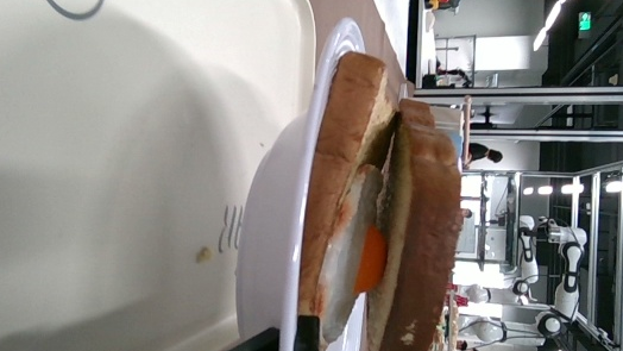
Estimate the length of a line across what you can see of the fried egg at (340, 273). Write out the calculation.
True size ≈ 7.0 cm
Edge pixels: (324, 341), (368, 165)
Size in pixels = sqrt((368 - 324)^2 + (341 - 165)^2) = 181 px
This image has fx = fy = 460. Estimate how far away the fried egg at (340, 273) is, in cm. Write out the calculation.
Depth = focal length * true size / size in pixels = 460 * 7.0 / 181 = 17.8 cm
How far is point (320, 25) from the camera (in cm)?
49.2
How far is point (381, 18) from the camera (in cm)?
88.3
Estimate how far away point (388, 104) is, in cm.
18.8
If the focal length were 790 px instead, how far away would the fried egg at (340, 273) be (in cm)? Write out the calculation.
Depth = focal length * true size / size in pixels = 790 * 7.0 / 181 = 30.6 cm
